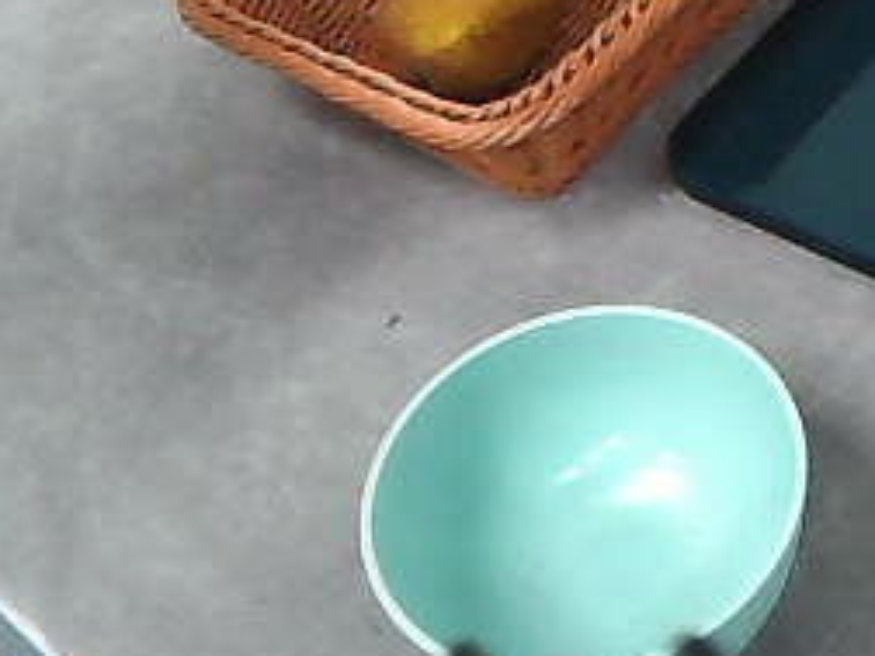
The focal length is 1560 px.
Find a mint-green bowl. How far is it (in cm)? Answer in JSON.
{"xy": [588, 494], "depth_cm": 45.1}
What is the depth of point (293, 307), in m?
0.556
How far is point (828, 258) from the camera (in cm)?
51.1
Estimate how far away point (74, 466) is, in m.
0.529
